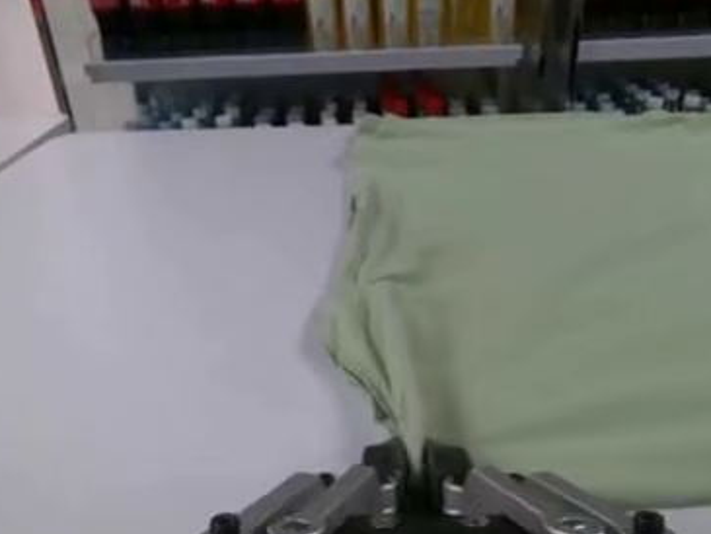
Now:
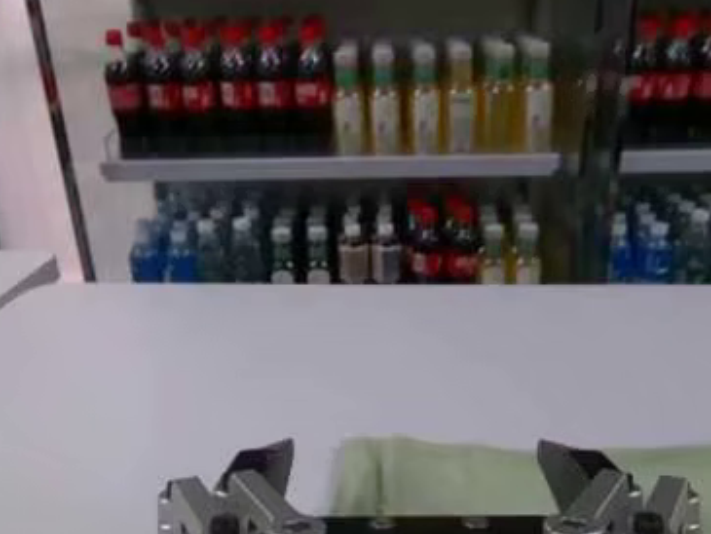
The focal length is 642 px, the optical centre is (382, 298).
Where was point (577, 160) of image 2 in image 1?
[539, 51]
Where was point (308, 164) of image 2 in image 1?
[285, 60]
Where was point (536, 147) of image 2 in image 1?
[501, 38]
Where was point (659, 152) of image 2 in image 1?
[615, 41]
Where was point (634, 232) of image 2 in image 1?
hidden
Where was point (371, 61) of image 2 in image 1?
out of view
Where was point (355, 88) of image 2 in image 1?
out of view
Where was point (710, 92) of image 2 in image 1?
out of view
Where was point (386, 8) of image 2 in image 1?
out of view
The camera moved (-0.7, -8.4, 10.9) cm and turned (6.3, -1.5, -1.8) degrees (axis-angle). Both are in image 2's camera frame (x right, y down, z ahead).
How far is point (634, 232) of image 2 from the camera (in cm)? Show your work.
Match in image 1: hidden, so can't triangulate
Estimated depth ≈ 133.5 cm
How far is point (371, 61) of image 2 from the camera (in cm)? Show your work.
Match in image 1: out of view, so can't triangulate
Estimated depth ≈ 119.6 cm
